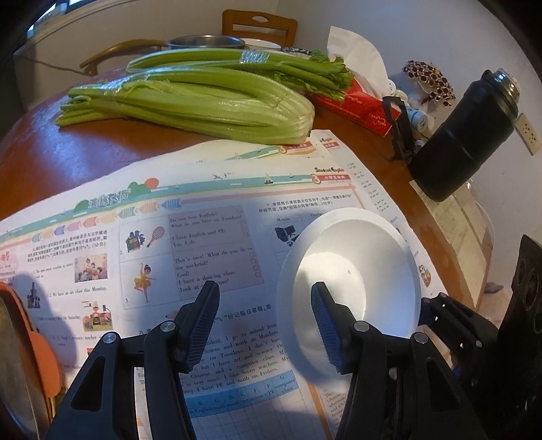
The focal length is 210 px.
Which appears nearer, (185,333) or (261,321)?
(185,333)

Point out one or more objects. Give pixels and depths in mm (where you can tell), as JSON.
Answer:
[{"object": "red tissue box", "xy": [358, 105], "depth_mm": 287}, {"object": "table", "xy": [67, 152]}, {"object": "orange-rimmed metal dish", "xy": [19, 355]}, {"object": "printed worksheets", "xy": [203, 236], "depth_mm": 155}, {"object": "black flask", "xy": [467, 135]}, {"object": "white bowl", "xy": [373, 260], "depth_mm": 146}]

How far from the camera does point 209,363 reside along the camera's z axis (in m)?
0.113

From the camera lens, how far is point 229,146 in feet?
0.686

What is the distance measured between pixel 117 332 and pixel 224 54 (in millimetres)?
350

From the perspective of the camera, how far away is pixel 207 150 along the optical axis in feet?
0.653

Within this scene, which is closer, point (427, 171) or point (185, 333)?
point (185, 333)

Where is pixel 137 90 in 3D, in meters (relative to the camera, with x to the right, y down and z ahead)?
(-0.151, -0.164, 0.165)

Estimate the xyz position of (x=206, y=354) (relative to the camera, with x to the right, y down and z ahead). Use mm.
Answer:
(-40, 81, 116)

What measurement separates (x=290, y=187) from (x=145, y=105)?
0.190 metres

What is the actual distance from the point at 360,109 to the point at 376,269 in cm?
29.5

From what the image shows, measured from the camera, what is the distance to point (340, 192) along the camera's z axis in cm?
21.7

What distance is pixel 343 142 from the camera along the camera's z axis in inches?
10.88

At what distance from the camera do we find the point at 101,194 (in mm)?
148

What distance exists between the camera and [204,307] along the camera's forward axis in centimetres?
9.1

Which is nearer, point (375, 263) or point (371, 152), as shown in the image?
point (375, 263)

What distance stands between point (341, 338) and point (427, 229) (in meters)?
0.272

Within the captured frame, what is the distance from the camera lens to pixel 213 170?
0.189 metres
